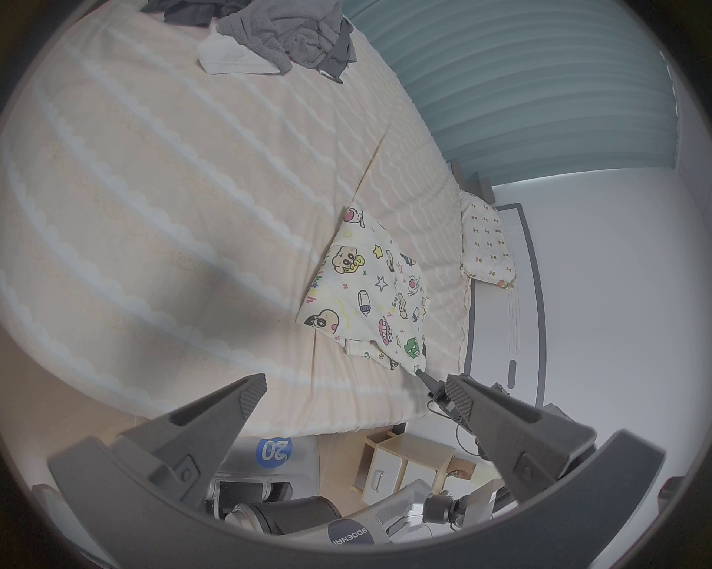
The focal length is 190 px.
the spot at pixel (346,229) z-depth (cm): 27.0
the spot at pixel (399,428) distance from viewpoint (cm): 109.5
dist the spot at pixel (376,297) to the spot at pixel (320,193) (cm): 18.3
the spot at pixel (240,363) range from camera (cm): 17.7
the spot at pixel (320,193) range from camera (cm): 27.5
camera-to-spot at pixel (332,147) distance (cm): 29.8
